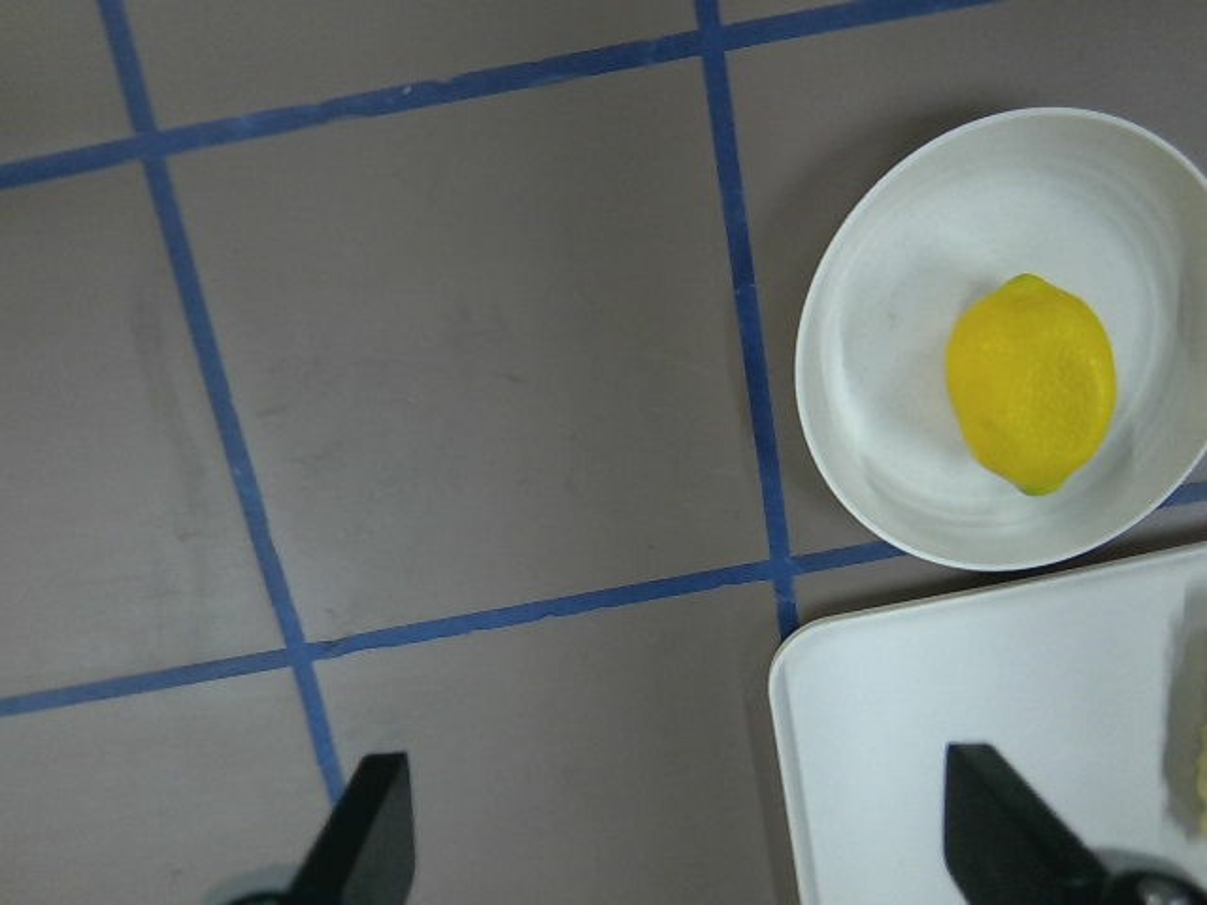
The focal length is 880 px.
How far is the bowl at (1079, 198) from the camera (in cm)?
38.8
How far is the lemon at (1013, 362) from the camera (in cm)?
35.5
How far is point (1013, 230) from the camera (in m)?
0.386
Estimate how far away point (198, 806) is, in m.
0.449
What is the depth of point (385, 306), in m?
0.387
